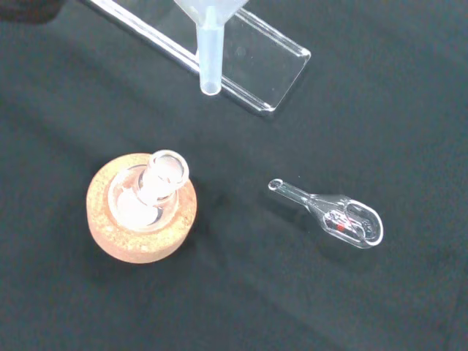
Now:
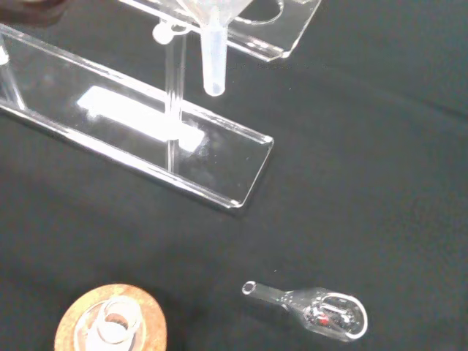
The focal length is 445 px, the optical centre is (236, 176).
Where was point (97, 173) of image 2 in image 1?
[131, 50]
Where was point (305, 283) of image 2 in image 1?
[326, 192]
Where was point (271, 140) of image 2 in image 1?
[308, 54]
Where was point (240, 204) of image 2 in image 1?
[272, 108]
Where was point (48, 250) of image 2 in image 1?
[78, 114]
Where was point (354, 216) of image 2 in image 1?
[379, 140]
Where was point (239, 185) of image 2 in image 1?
[273, 89]
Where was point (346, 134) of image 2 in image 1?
[380, 63]
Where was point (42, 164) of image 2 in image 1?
[75, 29]
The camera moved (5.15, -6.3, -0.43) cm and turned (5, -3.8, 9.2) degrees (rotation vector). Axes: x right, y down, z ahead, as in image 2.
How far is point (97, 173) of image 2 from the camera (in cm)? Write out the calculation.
Match in image 1: (131, 50)
Lens distortion: small
Corrected for the turn = (131, 50) rotated by (-5, 3.8, -9.2) degrees = (148, 108)
Shift in y = 108 - 173 = -65 px
Pixels from centre = 108 - 176 = -68 px
Depth = (focal length · move down - pixels from centre · move ahead) / shift = (445 · (-6.3) - (-68) · (-0.43)) / (-65) = (-2803.5 - 29.24) / (-65) = -2832.74 / (-65) = 43.6 cm
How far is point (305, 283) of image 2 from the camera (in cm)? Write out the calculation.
Match in image 1: (326, 192)
Lens distortion: small
Corrected for the turn = (326, 192) rotated by (-5, 3.8, -9.2) degrees = (362, 214)
Shift in y = 214 - 283 = -69 px
Pixels from centre = 214 - 176 = 38 px
Depth = (focal length · move down - pixels from centre · move ahead) / shift = (445 · (-6.3) - 38 · (-0.43)) / (-69) = (-2803.5 - (-16.34)) / (-69) = -2787.16 / (-69) = 40.4 cm
